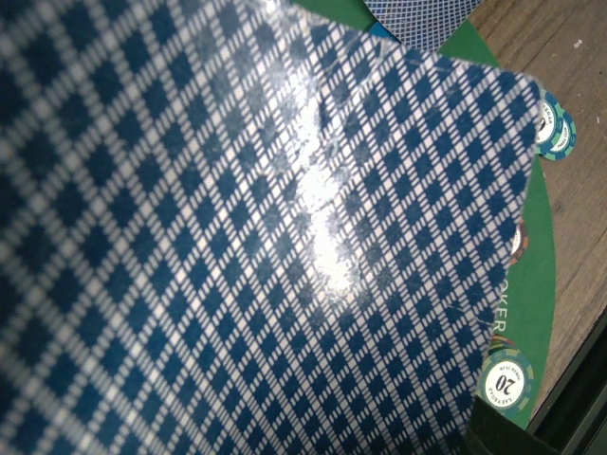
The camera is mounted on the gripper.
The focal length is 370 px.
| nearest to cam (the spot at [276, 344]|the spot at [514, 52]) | The spot at [276, 344]. |
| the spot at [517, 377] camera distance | 21 cm. |
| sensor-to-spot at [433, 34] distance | 24 cm. |
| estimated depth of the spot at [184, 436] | 5 cm. |
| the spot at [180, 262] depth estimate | 5 cm. |
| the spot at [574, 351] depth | 28 cm. |
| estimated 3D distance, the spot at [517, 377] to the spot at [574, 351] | 12 cm. |
